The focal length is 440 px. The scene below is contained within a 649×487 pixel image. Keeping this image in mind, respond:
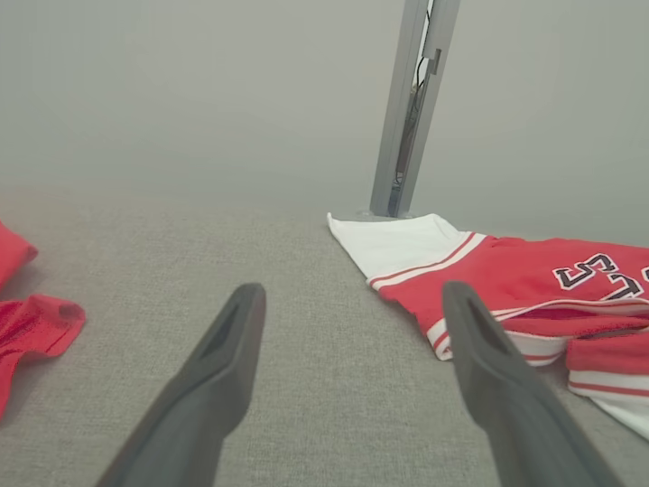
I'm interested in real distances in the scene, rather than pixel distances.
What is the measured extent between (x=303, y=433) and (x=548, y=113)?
64.7 cm

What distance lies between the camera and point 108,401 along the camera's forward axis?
22.2cm

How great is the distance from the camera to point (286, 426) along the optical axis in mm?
216

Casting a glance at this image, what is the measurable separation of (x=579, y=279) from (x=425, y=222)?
15.2 cm

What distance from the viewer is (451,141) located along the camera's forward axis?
27.74 inches

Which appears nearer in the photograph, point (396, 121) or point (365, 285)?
point (365, 285)

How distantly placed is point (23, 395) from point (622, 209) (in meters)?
0.848

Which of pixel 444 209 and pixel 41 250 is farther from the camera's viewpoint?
pixel 444 209

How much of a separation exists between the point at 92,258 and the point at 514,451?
1.076 feet

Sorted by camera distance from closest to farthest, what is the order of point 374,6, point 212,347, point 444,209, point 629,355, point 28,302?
1. point 212,347
2. point 629,355
3. point 28,302
4. point 374,6
5. point 444,209

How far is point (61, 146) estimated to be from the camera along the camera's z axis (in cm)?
73.8

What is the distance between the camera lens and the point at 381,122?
0.687 meters

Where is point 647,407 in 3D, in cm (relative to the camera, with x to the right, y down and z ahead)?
(18.1, 9.2, 22.9)

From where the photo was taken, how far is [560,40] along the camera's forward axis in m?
0.617

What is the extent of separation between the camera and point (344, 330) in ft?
0.917

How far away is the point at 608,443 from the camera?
0.217 meters

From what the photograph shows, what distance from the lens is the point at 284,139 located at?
70.9cm

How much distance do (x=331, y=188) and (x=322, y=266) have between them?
0.417m

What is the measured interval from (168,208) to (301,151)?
33.6 centimetres

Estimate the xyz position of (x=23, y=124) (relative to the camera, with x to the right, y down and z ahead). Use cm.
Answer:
(-46.5, -18.4, 72.2)

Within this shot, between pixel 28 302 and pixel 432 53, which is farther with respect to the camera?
pixel 432 53

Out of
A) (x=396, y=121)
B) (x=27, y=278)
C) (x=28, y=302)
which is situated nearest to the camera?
(x=28, y=302)

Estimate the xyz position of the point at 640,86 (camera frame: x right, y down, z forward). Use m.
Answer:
(0.476, -0.239, 0.635)
